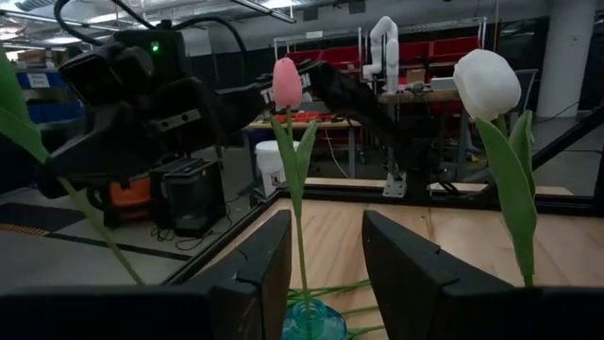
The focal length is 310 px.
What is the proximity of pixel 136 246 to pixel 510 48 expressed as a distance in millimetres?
5171

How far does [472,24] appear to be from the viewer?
3.864 meters

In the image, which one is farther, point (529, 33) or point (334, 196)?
point (529, 33)

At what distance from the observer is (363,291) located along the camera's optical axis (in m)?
0.468

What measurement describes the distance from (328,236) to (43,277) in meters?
2.377

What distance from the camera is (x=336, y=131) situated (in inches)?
131.38

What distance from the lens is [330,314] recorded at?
12.06 inches

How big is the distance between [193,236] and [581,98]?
5314 mm

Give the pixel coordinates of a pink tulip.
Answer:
(288, 83)

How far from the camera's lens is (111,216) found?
2762 millimetres

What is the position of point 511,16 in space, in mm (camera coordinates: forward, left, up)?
(4213, -2901, 2180)

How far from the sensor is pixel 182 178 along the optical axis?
237.6cm

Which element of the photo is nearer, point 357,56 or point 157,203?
point 157,203

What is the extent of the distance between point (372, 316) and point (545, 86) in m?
5.276

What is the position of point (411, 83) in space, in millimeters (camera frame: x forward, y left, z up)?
(2808, -995, 823)

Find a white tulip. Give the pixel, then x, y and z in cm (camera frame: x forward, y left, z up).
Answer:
(486, 83), at (18.1, -10.9, 5.3)

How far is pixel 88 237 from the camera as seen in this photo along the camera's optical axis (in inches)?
101.41

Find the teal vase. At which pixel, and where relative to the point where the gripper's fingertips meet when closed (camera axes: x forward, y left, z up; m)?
(311, 319), offset (0.188, 0.002, -0.124)

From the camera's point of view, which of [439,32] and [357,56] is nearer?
[357,56]

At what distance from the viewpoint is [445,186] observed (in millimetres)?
764
